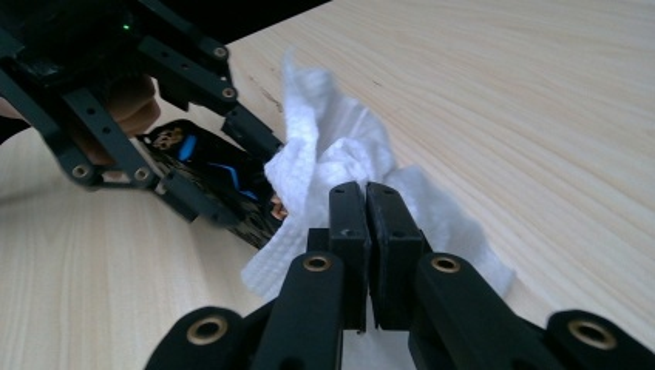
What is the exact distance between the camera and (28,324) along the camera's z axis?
0.624ft

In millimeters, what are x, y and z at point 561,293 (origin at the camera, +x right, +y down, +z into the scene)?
(101, 47, 144)

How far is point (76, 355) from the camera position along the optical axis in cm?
17.1

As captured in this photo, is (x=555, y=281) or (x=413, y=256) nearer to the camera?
(x=413, y=256)

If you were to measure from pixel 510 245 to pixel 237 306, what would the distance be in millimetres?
140

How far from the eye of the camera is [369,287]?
8.2 cm

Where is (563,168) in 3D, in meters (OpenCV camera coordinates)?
(0.133, -0.009, 0.188)

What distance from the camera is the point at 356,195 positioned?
0.097 meters

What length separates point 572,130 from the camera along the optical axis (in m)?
0.207

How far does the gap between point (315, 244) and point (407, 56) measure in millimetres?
274

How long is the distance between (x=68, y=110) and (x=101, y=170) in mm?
33

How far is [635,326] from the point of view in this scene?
131mm

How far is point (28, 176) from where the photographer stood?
0.990ft

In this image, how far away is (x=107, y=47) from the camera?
0.498 ft

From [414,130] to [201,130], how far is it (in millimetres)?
142

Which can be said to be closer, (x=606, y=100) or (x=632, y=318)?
(x=632, y=318)

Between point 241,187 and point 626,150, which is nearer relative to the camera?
point 241,187

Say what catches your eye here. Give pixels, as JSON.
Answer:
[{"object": "crumpled white textured wet wipe", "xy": [332, 154]}]
